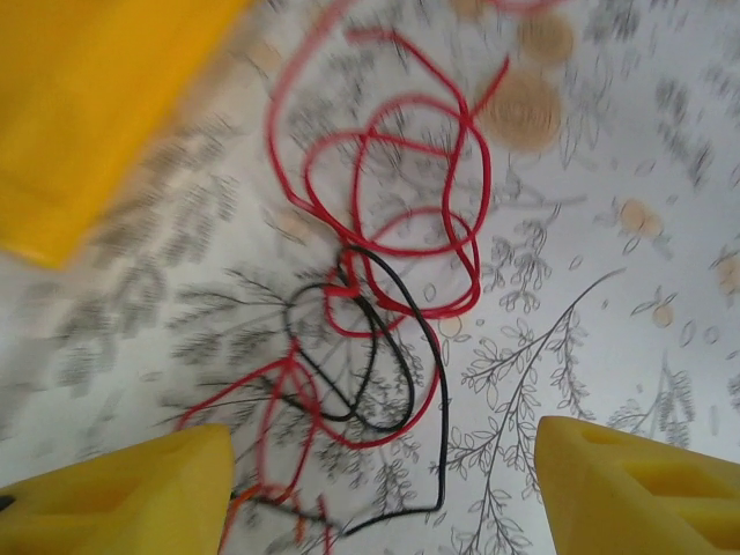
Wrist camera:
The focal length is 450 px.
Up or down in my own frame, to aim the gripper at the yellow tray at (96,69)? Up.
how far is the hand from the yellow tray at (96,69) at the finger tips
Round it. Approximately 12 cm.
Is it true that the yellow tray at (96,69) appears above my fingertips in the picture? Yes.
